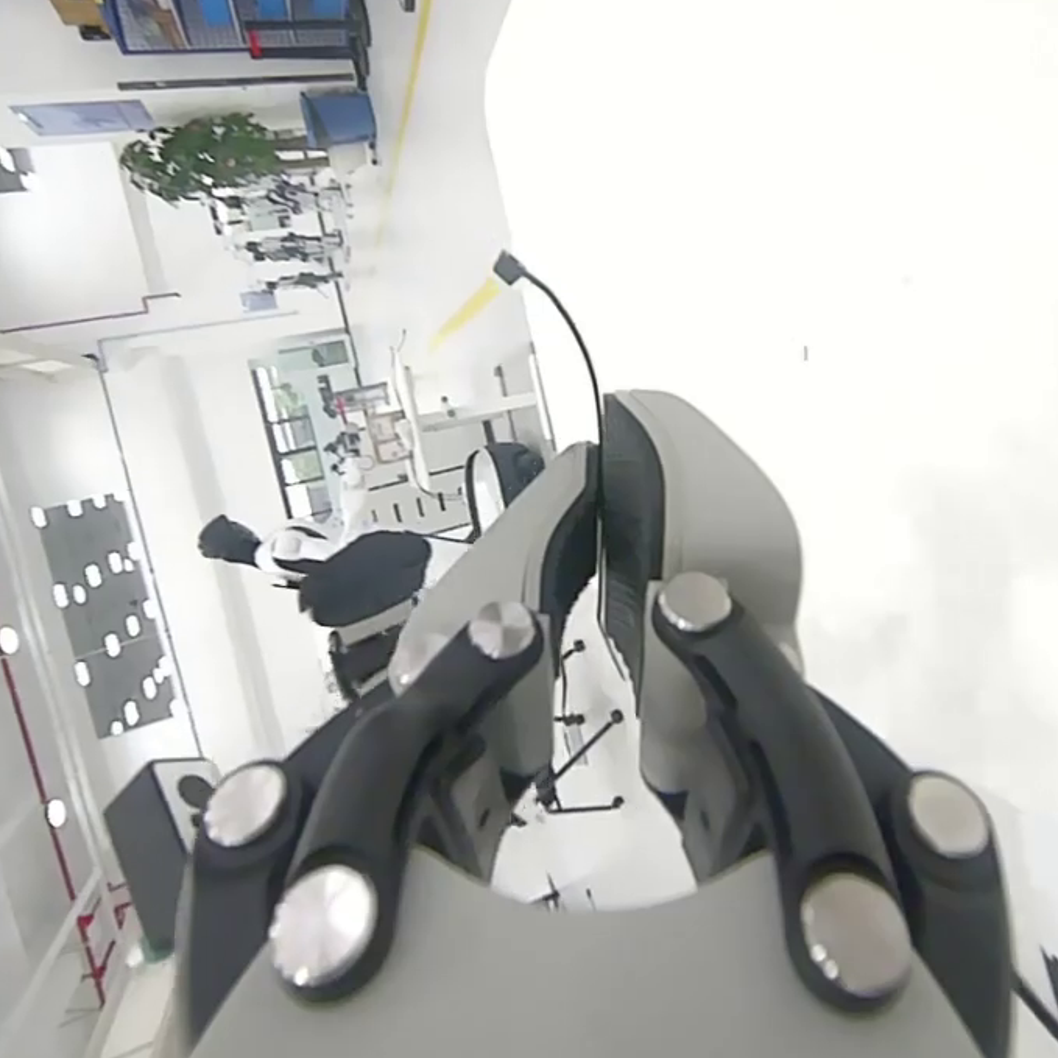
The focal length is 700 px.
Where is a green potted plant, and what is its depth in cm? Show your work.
Pixel: (206, 155)
Endpoints: (129, 176), (277, 137)
Size in the image = sqrt((277 - 129)^2 + (176 - 137)^2) = 153 px
Real size: about 115.3 cm
Distance = focal length * real size / size in the image = 700 * 115.3 / 153 = 527.5 cm
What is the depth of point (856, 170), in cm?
30.0
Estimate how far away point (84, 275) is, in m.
6.37
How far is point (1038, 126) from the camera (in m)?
0.23
